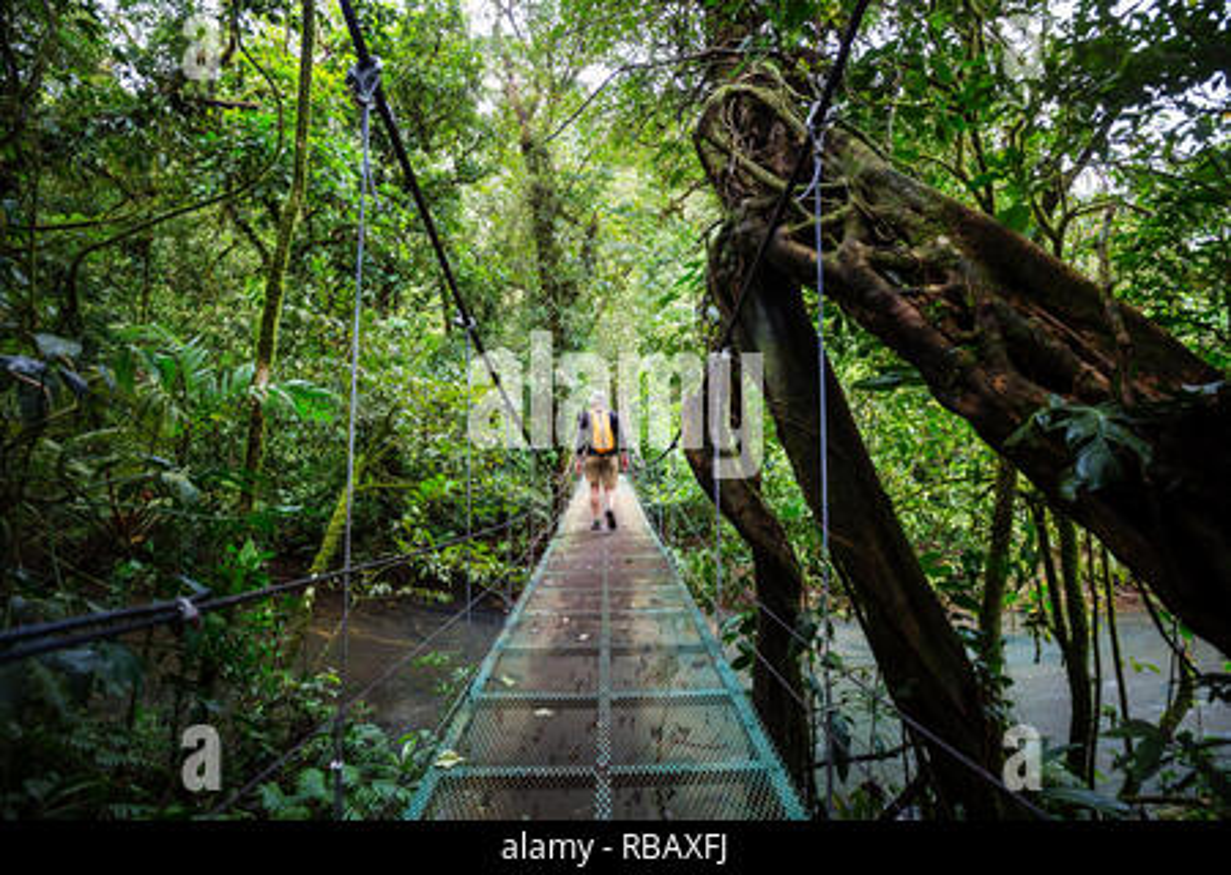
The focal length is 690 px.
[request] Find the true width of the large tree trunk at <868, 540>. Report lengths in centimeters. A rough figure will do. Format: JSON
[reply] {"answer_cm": 35}
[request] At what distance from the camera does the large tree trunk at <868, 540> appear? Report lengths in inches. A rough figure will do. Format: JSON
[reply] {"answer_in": 142}
